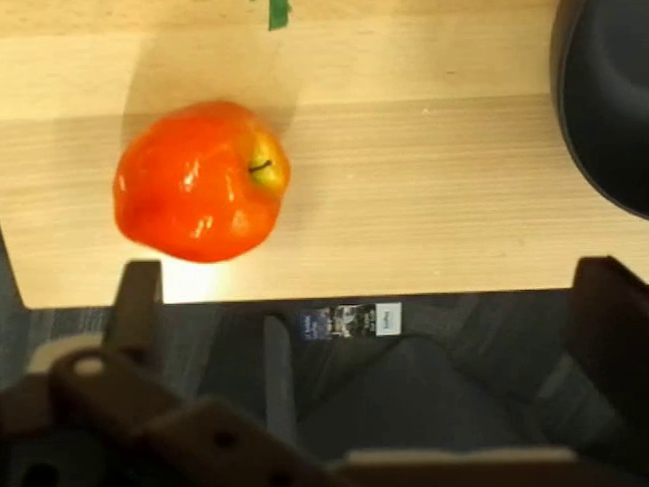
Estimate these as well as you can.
1. Tell me how far it is between the apple located at <196, 187> and point <234, 357>. A rough figure will do.
About 1.30 m
2. Report the depth value at the apple located at <196, 187>. A rough figure will do.
About 0.32 m
3. Order point <360, 241> and point <584, 160> by distance to the camera: which is closest?
Point <584, 160>
